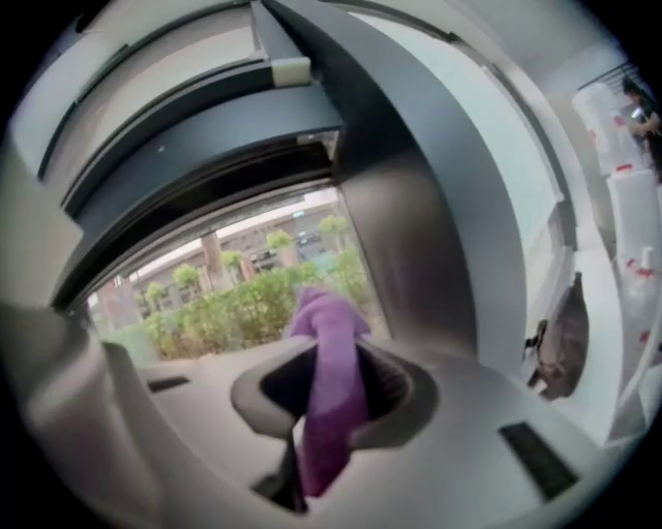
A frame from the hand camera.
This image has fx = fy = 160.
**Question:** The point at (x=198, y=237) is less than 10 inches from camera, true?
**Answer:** yep

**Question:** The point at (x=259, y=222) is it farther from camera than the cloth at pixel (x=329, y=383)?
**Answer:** yep

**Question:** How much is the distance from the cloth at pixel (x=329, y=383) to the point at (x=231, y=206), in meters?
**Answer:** 0.183 meters

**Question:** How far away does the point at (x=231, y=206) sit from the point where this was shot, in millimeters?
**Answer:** 146 millimeters

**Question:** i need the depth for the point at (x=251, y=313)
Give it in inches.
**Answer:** 6.7 inches

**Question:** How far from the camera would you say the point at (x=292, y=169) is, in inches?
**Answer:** 5.5 inches

